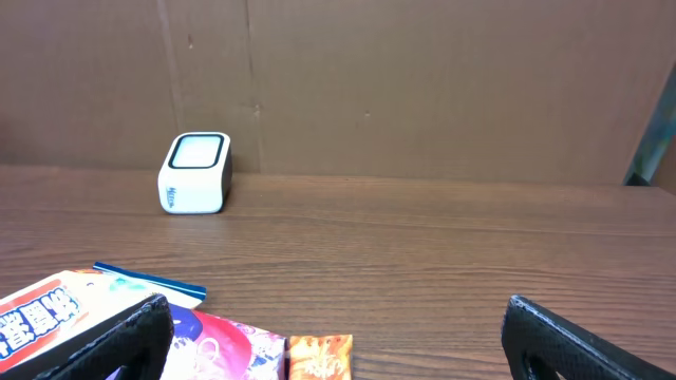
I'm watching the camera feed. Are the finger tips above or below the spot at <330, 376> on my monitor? above
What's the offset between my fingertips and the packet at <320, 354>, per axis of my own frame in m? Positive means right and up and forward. (-0.012, -0.153, +0.114)
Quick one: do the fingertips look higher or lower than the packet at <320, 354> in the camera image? higher
